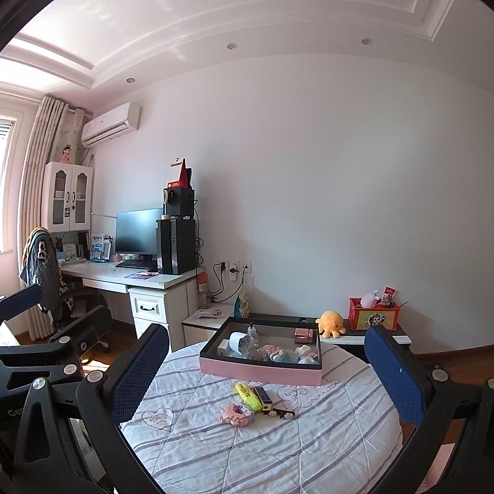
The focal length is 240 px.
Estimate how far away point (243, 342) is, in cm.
53.8
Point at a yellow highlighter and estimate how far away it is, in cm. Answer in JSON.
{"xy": [249, 396], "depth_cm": 39.4}
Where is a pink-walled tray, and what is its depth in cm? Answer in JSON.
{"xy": [260, 372], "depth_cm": 46.9}
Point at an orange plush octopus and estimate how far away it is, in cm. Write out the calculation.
Position in the image: (331, 323)
Opposite edges: (327, 310), (334, 338)
Size in pixels = sqrt((334 - 327)^2 + (338 - 310)^2) = 29 px
Physical size: about 17.3 cm
Distance = focal length * physical size / size in pixels = 240 * 17.3 / 29 = 143.2 cm
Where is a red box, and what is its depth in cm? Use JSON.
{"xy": [374, 317], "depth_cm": 134.9}
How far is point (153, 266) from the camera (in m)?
1.592
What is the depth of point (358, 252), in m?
1.528
